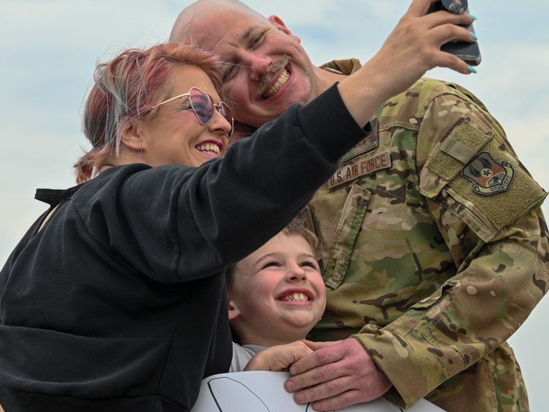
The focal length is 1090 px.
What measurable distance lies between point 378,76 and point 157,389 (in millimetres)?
839

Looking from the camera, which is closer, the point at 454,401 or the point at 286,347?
the point at 286,347

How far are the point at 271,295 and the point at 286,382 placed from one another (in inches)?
19.4

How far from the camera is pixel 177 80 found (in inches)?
110

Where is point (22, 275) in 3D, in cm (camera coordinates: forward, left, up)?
(251, 57, -16)

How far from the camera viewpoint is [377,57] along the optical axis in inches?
87.3

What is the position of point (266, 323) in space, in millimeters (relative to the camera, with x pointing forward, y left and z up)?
(3193, 23, -342)

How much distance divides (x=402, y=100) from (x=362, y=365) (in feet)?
3.91

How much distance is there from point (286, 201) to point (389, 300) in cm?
151

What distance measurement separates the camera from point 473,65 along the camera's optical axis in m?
2.32

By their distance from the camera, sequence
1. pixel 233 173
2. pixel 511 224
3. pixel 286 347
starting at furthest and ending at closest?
pixel 511 224
pixel 286 347
pixel 233 173

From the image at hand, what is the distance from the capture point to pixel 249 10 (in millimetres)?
4149

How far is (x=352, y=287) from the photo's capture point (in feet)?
11.8

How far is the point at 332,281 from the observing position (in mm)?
3639

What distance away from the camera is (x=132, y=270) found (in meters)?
2.35

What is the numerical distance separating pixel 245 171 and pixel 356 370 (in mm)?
882

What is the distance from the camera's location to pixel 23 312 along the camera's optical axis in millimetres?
2441

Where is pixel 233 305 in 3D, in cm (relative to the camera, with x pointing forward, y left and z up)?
(326, 12, -30)

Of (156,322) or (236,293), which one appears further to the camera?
(236,293)

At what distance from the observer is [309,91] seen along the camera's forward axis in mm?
4036

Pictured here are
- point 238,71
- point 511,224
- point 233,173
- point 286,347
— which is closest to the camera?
point 233,173

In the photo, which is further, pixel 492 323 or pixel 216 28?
pixel 216 28

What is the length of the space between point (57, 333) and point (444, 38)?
1.03m
